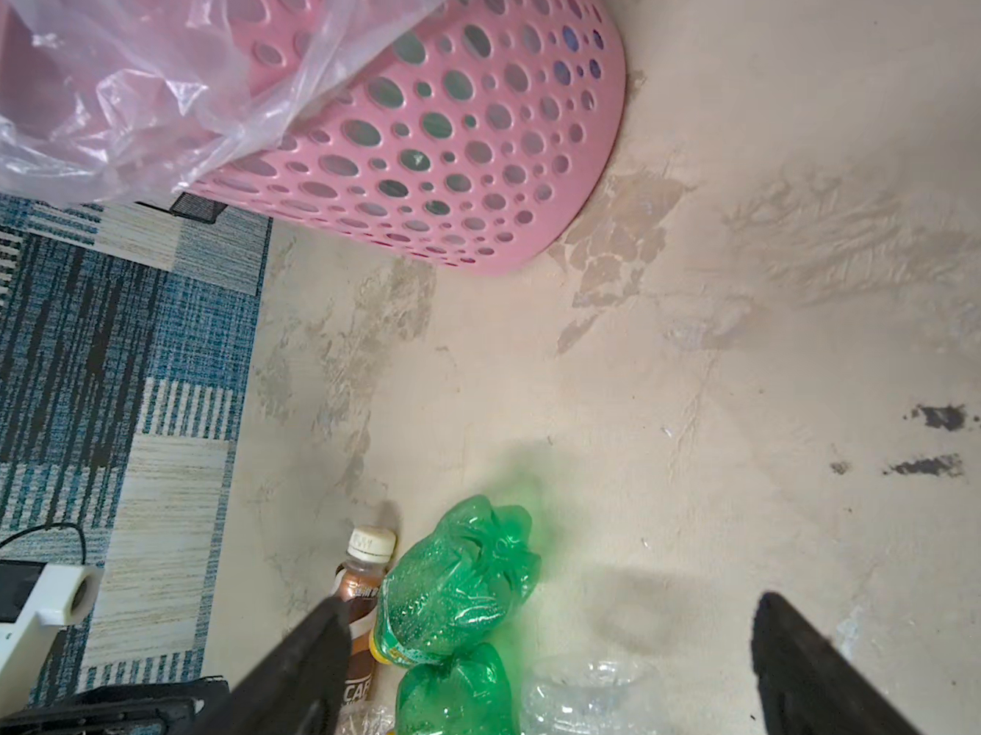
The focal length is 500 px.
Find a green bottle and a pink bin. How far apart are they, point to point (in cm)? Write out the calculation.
Green bottle: at (452, 588), depth ≈ 24.0 cm
Pink bin: at (447, 163), depth ≈ 24.3 cm
Gap across the image ≈ 19.4 cm
Depth gap = 24.3 - 24.0 = 0.3 cm
Distance = √(gap across the image² + depth gap²) = √(19.4² + 0.3²) = 19.4 cm
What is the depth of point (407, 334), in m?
0.431
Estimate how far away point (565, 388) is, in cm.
30.1
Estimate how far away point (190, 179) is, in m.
0.185
